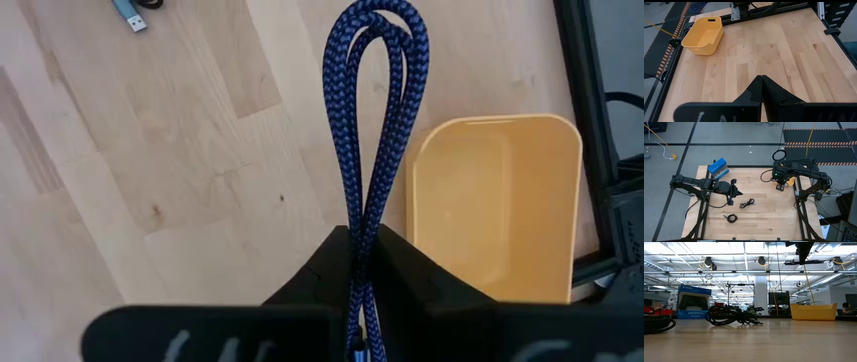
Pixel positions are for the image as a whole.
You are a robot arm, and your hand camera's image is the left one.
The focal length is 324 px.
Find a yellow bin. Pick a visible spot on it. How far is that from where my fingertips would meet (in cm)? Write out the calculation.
Where the fingertips would meet: pixel (352, 237), depth ≈ 10.9 cm
Yellow bin: pixel (498, 207), depth ≈ 36.2 cm
Forward = object depth − fingertip depth = 36.2 − 10.9 = 25.3 cm
Right of the fingertips ≈ 18.9 cm
Down from the fingertips ≈ 1.0 cm
Distance = √(forward² + right² + down²) = √(25.3² + 18.9² + 1.0²) = 31.6 cm
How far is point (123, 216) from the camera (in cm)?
33.5
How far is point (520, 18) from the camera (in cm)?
33.1
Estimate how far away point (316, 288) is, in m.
0.063
